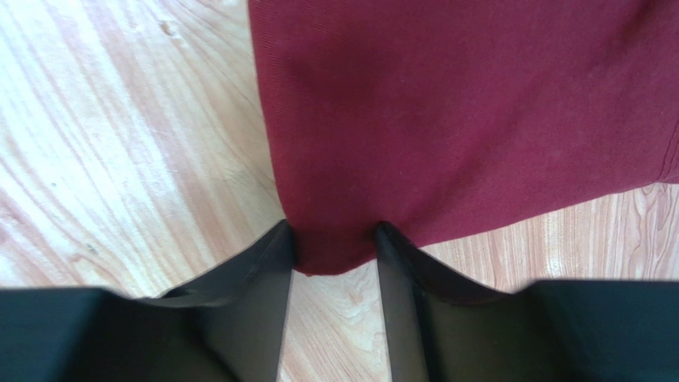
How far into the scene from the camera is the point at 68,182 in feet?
0.402

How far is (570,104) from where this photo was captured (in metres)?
0.145

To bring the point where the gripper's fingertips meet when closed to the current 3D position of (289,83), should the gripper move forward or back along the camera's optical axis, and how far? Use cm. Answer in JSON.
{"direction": "back", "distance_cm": 2.6}

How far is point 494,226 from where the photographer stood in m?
0.172

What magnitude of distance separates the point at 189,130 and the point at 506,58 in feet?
0.404

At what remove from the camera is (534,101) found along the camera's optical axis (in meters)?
0.141

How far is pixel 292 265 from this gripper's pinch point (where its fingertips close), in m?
0.026

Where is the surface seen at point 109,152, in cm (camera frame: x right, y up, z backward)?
(-8.2, 1.4, -12.3)

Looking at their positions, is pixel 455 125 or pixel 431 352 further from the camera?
pixel 455 125

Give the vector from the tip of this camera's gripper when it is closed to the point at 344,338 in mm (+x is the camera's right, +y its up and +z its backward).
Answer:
(6, -65, -38)

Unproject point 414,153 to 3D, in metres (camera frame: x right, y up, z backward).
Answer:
(0.032, 0.015, -0.140)

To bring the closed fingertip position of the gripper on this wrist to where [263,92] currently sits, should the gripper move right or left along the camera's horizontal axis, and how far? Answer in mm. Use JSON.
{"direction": "left", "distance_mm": 26}

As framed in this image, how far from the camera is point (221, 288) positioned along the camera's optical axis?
0.077 meters

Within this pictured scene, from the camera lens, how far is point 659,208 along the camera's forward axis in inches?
8.58

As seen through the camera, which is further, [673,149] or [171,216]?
[673,149]

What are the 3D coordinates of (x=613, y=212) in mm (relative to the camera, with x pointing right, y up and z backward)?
(171, -14, -208)

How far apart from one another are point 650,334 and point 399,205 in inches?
4.61

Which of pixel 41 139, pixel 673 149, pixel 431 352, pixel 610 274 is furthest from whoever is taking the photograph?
pixel 610 274

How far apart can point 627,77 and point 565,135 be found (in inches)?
1.30

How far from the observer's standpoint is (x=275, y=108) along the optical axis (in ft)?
0.418

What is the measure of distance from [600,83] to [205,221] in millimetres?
176

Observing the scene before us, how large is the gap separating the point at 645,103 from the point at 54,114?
0.236 metres

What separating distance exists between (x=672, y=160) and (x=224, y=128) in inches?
8.47

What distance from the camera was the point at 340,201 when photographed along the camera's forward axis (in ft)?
0.466

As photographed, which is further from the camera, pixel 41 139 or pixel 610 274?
pixel 610 274

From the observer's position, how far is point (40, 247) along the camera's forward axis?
0.421ft

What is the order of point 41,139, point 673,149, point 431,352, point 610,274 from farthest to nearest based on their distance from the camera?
1. point 610,274
2. point 673,149
3. point 41,139
4. point 431,352
